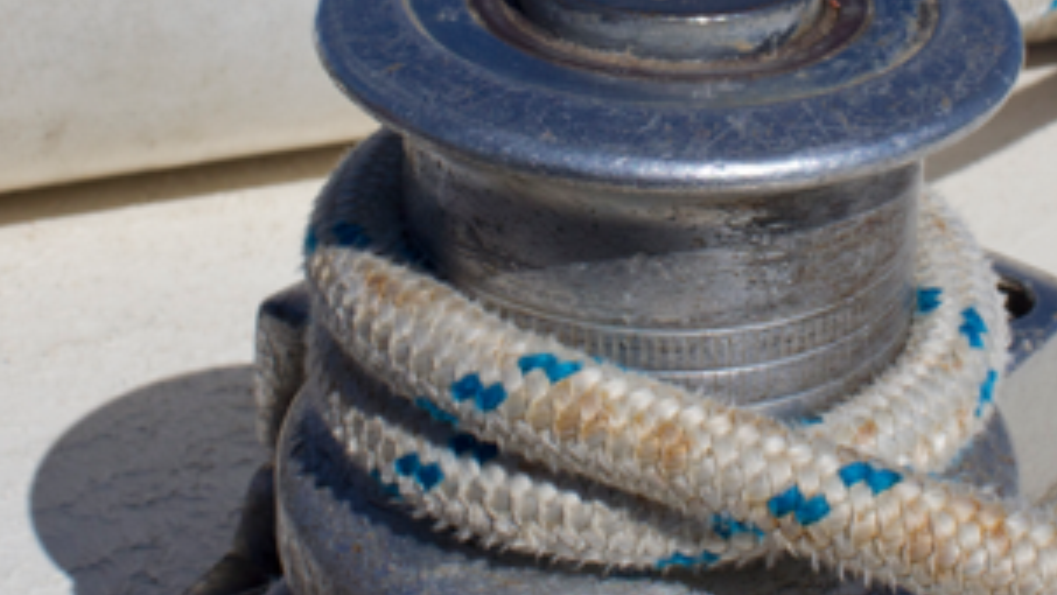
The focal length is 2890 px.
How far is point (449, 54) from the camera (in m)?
0.385
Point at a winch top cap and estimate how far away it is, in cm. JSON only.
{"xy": [666, 40], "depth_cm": 38.4}
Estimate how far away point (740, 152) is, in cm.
36.5
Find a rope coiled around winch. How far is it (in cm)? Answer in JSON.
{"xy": [624, 523], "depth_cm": 38.9}
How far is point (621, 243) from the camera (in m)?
0.387
